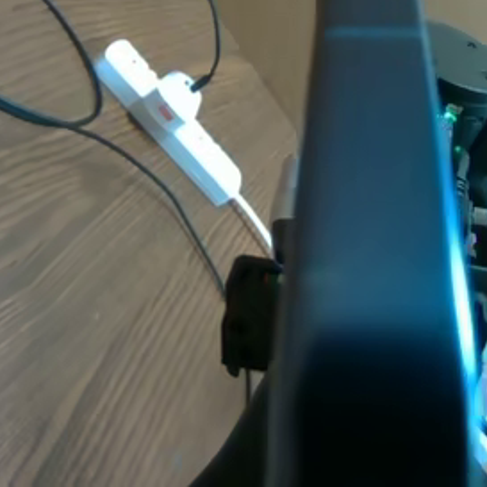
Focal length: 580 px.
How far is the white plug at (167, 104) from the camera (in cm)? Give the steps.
True span ≈ 20.5 cm
Edge pixels: (111, 43), (240, 184)
Apparent span = √((240 − 111)² + (184 − 43)²) = 191 px
Distance from the camera = focal length × true span / apparent span = 580 × 20.5 / 191 = 62.3 cm
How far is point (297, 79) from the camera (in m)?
0.99
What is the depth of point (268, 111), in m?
0.95
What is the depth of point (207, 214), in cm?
63.0
